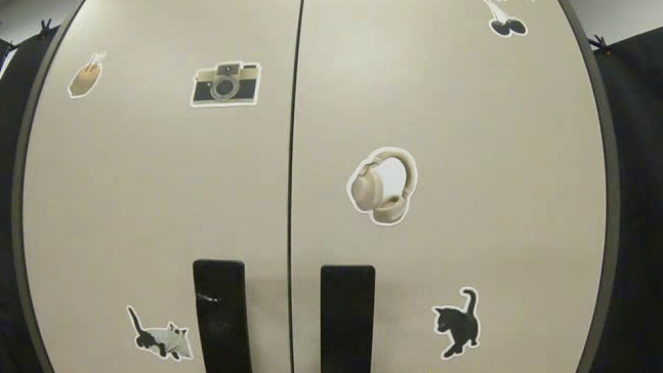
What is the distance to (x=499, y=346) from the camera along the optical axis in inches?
8.42

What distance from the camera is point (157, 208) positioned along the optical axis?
213 mm

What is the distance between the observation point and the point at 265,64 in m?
0.23

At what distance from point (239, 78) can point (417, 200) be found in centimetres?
16.3

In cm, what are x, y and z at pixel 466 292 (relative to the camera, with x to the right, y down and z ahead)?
(10.1, 8.6, 21.5)

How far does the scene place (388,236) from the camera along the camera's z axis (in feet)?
0.71

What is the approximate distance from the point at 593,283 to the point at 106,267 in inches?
16.65

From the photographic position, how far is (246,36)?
23.0cm

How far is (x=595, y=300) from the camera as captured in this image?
0.21 metres

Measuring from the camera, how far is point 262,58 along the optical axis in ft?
0.75

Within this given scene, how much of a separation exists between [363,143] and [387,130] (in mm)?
21

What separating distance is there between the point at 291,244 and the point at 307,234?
1.4 cm

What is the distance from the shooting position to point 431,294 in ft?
0.70

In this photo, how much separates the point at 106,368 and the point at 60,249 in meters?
0.13

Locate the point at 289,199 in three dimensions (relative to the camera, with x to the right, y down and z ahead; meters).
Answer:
(-0.029, 0.010, 0.222)

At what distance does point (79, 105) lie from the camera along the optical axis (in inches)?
8.57

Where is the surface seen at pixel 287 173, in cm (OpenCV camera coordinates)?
(-3.0, -1.0, 22.0)

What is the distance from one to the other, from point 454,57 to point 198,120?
0.21 meters
